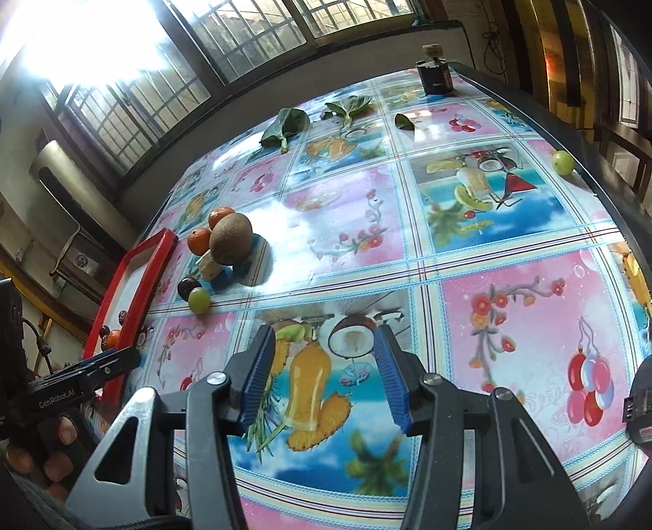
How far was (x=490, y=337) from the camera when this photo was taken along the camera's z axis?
0.11 meters

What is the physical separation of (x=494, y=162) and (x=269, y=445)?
0.29m

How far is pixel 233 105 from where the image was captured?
1.10 metres

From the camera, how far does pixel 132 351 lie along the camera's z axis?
15.5 cm

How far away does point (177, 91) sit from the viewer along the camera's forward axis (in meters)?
1.16

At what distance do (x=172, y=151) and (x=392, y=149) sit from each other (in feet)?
5.28

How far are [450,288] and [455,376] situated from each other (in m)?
0.06

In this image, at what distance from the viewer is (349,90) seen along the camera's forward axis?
0.44 metres

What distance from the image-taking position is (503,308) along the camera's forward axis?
11.7cm

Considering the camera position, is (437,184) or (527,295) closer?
(527,295)

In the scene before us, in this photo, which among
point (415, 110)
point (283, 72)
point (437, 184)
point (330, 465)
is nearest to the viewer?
point (330, 465)

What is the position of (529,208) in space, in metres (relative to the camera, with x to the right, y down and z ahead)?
(0.159, -0.047, 0.140)

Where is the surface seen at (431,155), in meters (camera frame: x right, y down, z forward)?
(0.112, -0.118, 0.223)

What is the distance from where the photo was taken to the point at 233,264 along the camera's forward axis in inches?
9.56

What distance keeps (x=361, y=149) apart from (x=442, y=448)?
31.2 centimetres

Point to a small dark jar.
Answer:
[434, 73]

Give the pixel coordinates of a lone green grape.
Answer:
[562, 162]

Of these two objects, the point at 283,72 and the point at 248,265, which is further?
the point at 283,72

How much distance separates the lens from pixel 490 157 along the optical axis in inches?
7.33
